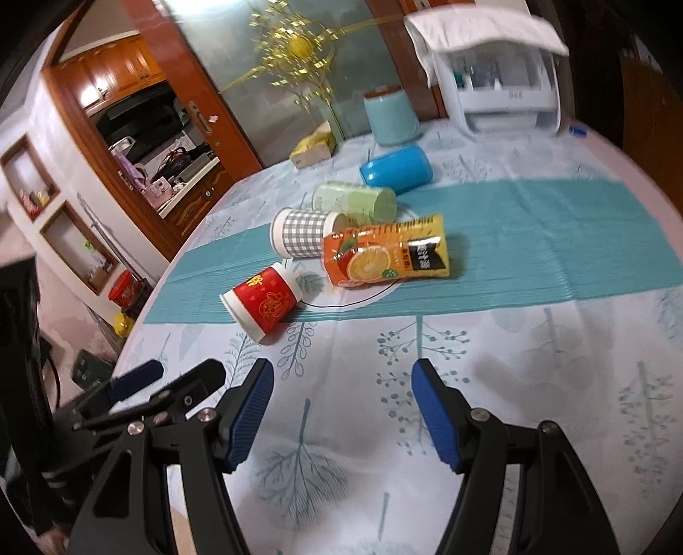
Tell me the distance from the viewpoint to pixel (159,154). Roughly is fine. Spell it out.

One thousand five hundred thirty-eight millimetres.

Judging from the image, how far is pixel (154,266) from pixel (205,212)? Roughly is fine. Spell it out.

Five hundred two millimetres.

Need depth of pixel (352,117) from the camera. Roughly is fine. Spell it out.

Six hundred forty-two millimetres.

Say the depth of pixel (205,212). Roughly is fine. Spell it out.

One thousand five hundred twenty-one millimetres.

